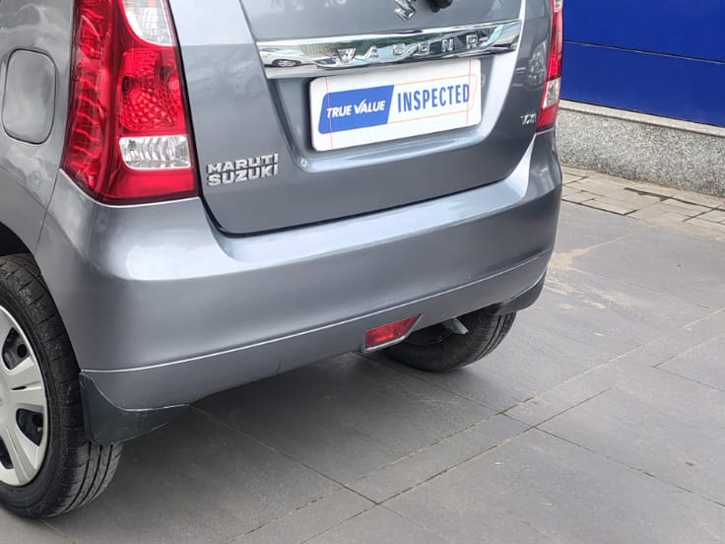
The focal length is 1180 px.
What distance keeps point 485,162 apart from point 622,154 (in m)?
3.59

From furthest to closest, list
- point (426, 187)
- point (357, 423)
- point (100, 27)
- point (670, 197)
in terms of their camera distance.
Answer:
1. point (670, 197)
2. point (357, 423)
3. point (426, 187)
4. point (100, 27)

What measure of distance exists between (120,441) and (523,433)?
1.37 metres

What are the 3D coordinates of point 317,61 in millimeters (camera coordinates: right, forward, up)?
(-96, 2544, 455)

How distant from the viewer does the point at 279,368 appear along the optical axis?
2.67 metres

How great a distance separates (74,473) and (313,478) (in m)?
0.73

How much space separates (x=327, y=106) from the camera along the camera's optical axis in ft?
8.57

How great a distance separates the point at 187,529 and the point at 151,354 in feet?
2.09

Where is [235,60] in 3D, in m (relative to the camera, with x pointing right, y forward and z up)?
(-0.26, 2.41, 0.44)

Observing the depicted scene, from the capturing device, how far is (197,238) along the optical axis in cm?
244

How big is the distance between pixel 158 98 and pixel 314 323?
0.65 meters

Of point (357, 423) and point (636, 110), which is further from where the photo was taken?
point (636, 110)

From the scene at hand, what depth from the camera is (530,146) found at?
323cm

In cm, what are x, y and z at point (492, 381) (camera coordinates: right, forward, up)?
(40, 387, -34)

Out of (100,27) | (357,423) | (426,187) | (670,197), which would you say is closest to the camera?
(100,27)

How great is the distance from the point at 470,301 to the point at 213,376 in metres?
0.83

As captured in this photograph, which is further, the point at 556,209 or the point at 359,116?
the point at 556,209

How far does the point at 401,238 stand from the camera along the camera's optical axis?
9.24ft

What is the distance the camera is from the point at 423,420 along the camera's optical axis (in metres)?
3.56

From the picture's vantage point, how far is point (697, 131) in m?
6.18

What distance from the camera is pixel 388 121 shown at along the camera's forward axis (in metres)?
2.75

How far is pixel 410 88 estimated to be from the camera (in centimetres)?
278

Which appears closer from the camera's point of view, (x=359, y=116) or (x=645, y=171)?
(x=359, y=116)
